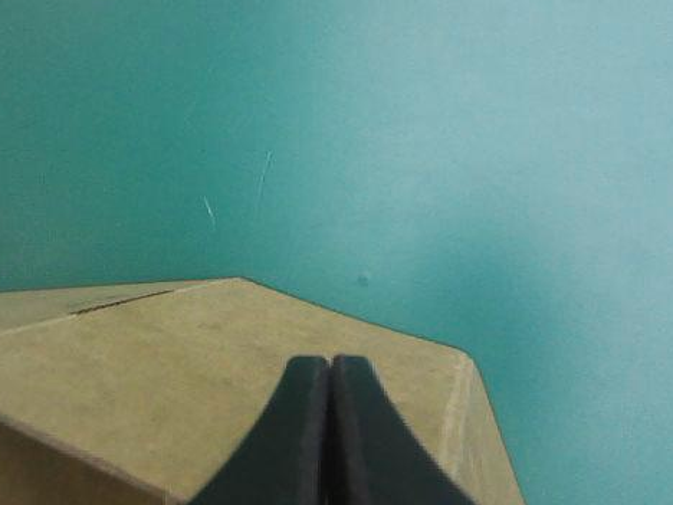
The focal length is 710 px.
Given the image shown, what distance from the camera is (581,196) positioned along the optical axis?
27.9 centimetres

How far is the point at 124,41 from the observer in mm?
319

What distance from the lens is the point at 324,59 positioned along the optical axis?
300 mm

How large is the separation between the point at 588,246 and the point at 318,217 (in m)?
0.109

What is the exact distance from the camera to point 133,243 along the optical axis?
0.321 metres

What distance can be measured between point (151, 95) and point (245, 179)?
0.059 meters

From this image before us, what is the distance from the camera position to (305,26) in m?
0.301

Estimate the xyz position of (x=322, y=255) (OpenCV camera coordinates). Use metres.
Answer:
(-0.006, 0.001, 0.302)

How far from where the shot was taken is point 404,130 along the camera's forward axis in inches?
11.54

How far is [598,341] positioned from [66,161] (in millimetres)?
244

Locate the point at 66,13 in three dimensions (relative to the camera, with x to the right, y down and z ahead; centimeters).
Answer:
(-12.5, -11.1, 32.5)

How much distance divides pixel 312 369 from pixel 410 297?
0.186 metres

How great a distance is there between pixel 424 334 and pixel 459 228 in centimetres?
4.6

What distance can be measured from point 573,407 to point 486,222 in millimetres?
79

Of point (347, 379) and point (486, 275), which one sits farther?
point (486, 275)

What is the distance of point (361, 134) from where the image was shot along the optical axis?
29.7 cm

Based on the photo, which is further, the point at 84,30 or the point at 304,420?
the point at 84,30

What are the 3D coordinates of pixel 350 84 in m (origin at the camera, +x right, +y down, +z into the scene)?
(0.006, -0.071, 0.297)

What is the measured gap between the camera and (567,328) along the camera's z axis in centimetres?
28.2

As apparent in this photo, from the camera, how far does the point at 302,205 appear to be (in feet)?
0.996

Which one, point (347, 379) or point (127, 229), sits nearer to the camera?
point (347, 379)
